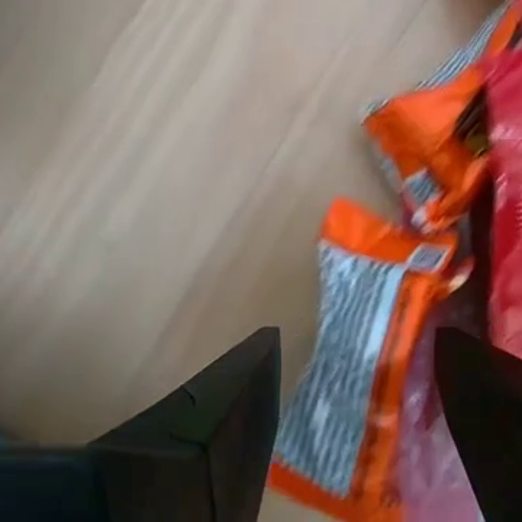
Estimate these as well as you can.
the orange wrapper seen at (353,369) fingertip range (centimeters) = 0.6
